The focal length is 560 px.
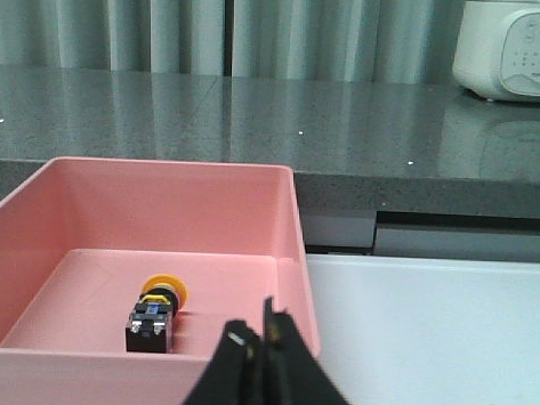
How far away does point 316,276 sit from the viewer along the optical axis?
0.574 meters

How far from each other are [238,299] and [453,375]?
0.193m

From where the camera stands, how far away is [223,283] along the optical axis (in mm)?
545

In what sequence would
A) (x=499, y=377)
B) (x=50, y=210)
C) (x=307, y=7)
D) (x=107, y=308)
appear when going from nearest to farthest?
(x=499, y=377) → (x=107, y=308) → (x=50, y=210) → (x=307, y=7)

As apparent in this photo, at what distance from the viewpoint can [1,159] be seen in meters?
0.568

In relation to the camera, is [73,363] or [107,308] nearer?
[73,363]

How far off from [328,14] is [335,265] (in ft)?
2.371

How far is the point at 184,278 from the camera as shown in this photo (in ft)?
1.791

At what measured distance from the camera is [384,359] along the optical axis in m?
0.454

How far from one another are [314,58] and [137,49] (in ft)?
1.226

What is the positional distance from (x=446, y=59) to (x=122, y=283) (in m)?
0.910

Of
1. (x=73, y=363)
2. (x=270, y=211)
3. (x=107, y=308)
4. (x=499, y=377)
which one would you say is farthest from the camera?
(x=270, y=211)

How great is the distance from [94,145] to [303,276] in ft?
1.205

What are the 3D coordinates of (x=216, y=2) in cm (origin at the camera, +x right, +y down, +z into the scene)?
(-10.7, -39.7, 112.1)

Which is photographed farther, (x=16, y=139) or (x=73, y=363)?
(x=16, y=139)

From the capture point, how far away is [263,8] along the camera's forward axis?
114.8 cm

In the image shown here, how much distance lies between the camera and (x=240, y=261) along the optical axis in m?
0.587

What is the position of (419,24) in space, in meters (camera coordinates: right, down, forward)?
(0.297, -0.354, 1.139)

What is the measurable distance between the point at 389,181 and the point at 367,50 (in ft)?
2.160

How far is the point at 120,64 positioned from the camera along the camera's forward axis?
116.3cm

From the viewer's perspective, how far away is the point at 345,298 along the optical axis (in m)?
0.538

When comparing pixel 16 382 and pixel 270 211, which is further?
pixel 270 211

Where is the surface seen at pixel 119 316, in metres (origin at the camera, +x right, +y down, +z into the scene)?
(-0.130, 0.098, 0.481)
